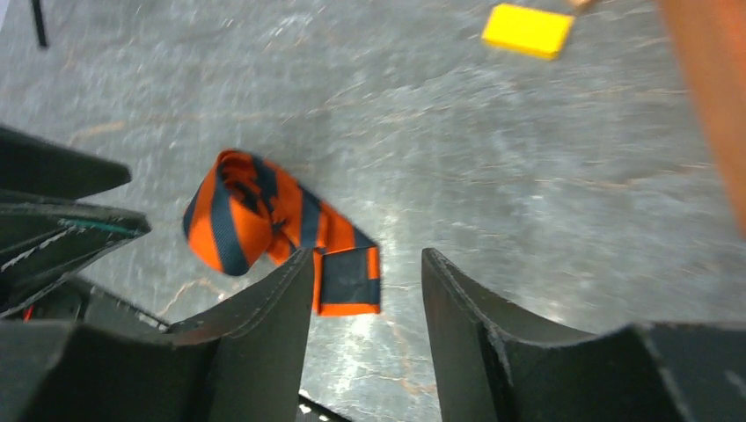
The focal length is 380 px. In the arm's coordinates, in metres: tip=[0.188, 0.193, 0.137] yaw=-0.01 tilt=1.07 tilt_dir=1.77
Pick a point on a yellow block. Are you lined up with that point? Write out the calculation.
Yellow block: pixel (524, 30)
Going straight down, the gripper lands at: (434, 260)
Error right in the image ≈ 0.067 m
Error up in the image ≈ 0.155 m
Image right, in the arm's axes = (cos(yaw), sin(yaw)) = (cos(-0.01), sin(-0.01)) = (1.000, -0.010)
Image up, in the arm's axes = (-sin(yaw), cos(yaw)) = (0.010, 1.000)
Move = error right * image right + error up * image up = 0.067 * (1.000, -0.010) + 0.155 * (0.010, 1.000) = (0.069, 0.154) m
New position = tip + move = (0.188, 0.193) + (0.069, 0.154) = (0.257, 0.347) m
Length of the move = sqrt(0.069^2 + 0.154^2) = 0.169 m
Lined up (within 0.02 m)? 0.169 >= 0.02, so no
